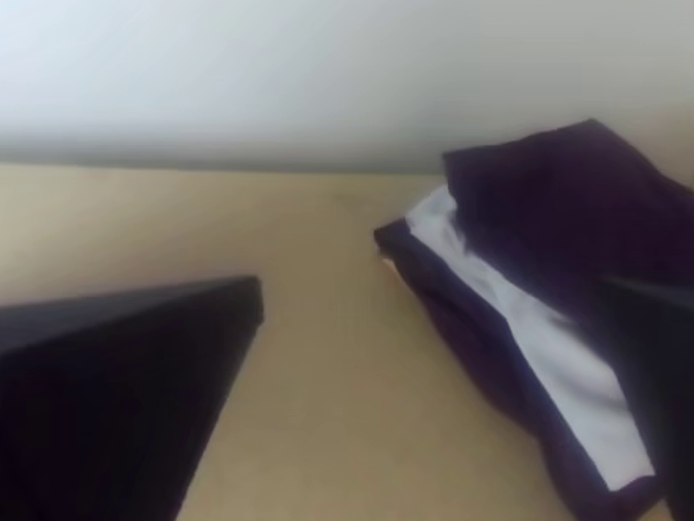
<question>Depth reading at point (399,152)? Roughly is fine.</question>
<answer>~77 centimetres</answer>
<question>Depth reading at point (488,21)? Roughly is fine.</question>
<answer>~62 centimetres</answer>
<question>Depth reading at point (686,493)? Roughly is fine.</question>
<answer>~7 centimetres</answer>
